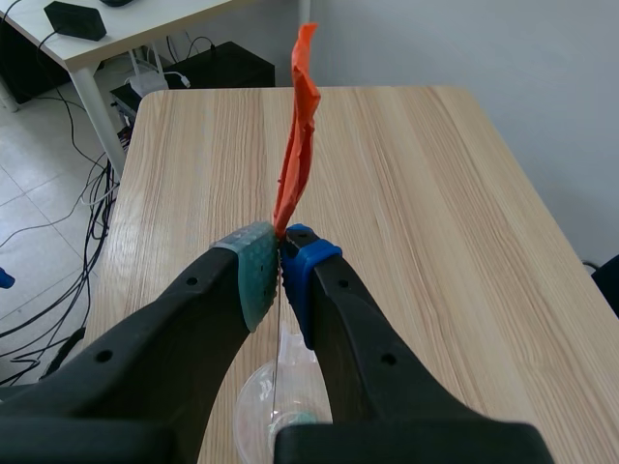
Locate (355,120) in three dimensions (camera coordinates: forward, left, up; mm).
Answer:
(642, -67, 186)

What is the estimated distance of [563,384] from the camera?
387 mm

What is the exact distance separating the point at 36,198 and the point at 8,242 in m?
0.204

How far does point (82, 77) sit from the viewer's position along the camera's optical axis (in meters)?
0.752

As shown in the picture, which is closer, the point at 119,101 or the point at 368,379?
the point at 368,379

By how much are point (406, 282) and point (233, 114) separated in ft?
1.304

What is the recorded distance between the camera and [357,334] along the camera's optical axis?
72mm

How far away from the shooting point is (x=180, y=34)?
128.0 cm

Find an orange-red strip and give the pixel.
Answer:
(301,125)

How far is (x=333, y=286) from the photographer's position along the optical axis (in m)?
0.088

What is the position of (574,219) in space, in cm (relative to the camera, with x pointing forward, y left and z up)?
(90.9, -63.0, 2.5)

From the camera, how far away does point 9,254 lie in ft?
4.191

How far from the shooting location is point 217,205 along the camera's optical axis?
0.509 meters

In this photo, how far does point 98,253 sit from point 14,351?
363mm

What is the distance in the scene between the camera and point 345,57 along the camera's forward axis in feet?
4.067

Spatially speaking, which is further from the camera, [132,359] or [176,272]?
[176,272]

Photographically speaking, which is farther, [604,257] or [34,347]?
[34,347]
